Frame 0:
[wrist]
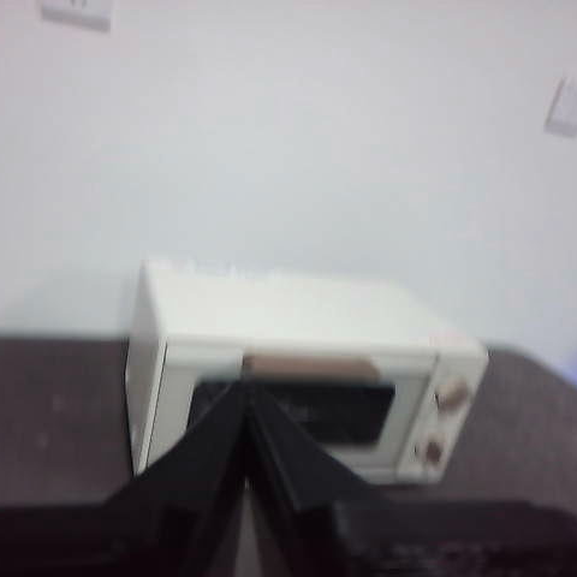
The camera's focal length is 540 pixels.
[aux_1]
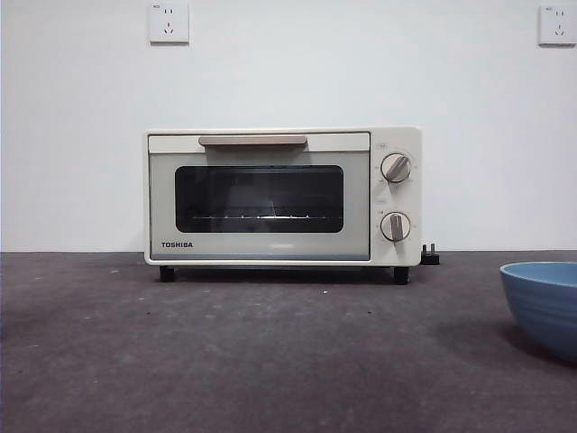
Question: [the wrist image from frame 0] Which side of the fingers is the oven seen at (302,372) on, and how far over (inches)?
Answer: 2.1in to the right, more or less.

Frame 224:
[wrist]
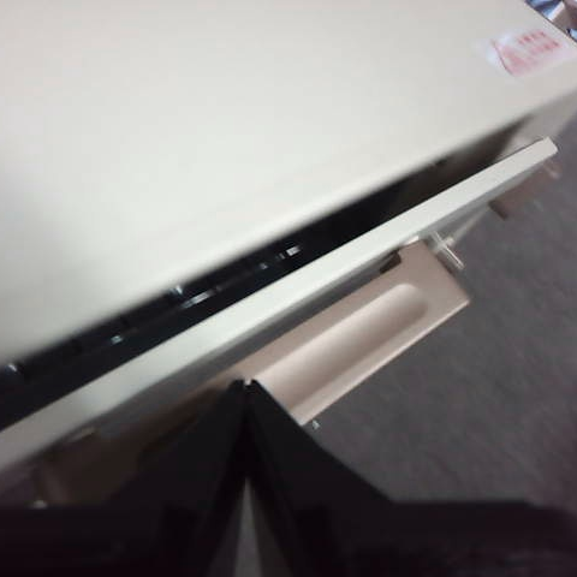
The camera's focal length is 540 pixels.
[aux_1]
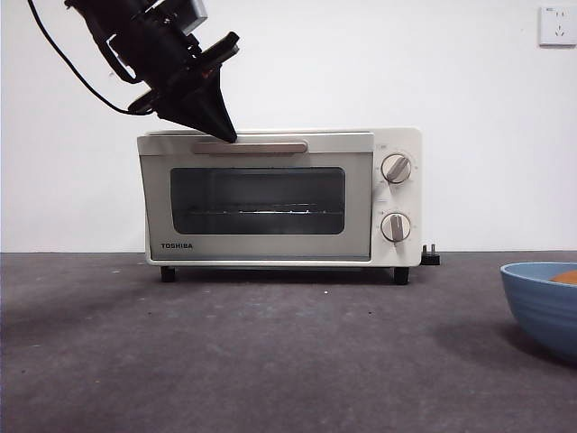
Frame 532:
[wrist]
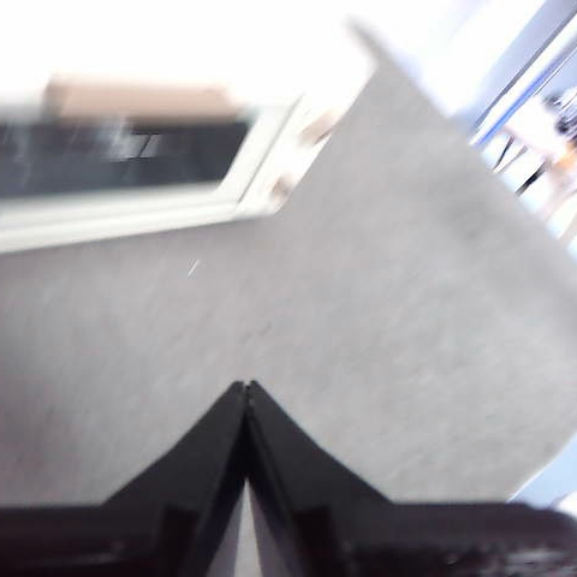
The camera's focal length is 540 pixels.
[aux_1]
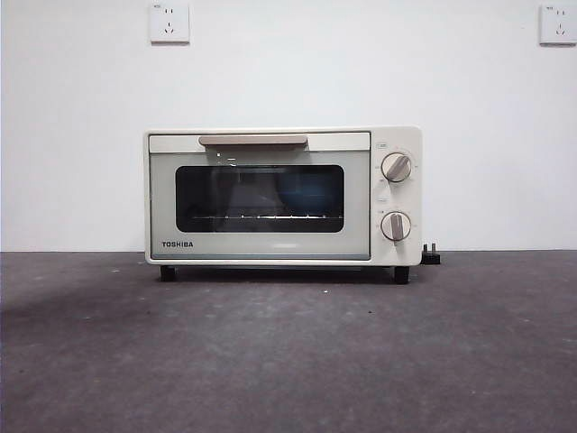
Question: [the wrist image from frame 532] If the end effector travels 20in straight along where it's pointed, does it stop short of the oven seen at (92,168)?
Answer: No.

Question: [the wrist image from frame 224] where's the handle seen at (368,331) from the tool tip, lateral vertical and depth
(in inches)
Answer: Move the gripper 1.4in to the right, 0.2in up and 1.5in forward.

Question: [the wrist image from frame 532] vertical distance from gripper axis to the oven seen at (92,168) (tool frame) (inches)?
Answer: Moving 0.4in up aligns it.

